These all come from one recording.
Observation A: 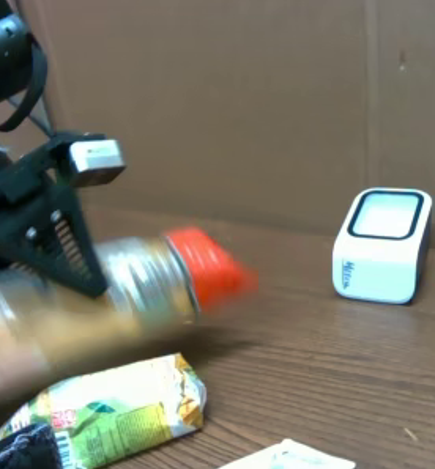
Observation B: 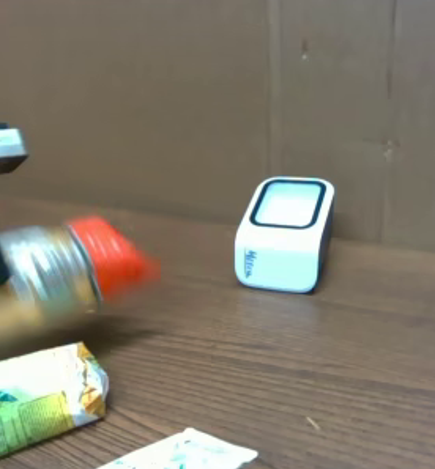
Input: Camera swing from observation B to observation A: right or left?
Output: left
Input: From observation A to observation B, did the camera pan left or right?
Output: right
